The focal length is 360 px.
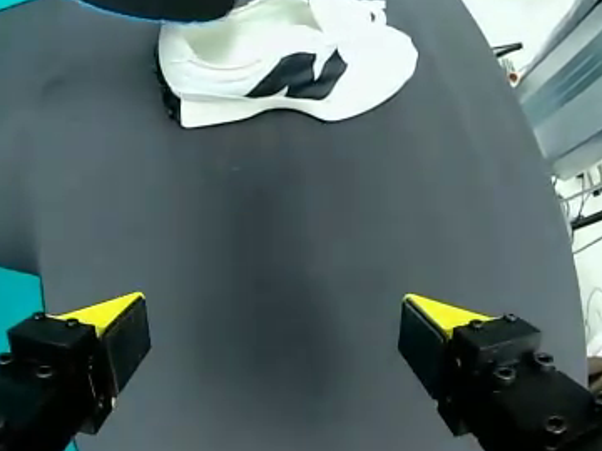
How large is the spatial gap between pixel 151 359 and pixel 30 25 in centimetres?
46.7

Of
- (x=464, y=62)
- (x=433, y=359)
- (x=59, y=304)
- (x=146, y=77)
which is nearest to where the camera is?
(x=433, y=359)

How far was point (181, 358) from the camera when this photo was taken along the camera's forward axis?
29.6cm

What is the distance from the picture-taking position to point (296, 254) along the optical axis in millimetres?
337

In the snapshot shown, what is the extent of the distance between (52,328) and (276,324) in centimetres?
26.6

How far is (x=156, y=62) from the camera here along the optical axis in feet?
1.162

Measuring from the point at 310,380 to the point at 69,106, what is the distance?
15.24 inches

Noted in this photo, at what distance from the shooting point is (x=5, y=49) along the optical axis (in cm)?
31.3

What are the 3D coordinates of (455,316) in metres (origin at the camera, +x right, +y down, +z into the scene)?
(0.042, 0.026, 0.088)

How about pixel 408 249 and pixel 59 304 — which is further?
pixel 408 249

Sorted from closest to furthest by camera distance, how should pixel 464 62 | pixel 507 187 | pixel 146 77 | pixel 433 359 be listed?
pixel 433 359, pixel 146 77, pixel 507 187, pixel 464 62

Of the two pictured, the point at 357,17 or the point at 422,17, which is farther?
the point at 422,17

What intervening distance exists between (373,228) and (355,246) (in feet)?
0.093

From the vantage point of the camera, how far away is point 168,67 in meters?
0.275

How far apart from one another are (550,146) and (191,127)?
82.4cm

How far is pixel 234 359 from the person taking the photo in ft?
1.001

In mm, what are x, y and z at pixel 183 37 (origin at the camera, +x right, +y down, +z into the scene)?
(-98, -155, 253)

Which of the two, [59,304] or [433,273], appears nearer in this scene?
[59,304]

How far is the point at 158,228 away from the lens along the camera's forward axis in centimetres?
31.6

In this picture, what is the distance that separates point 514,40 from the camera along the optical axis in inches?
64.21

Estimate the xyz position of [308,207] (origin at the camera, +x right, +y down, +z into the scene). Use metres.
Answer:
(0.007, -0.017, 0.349)

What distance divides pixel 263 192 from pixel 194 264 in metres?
0.096

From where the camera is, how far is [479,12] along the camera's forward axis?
5.327 feet
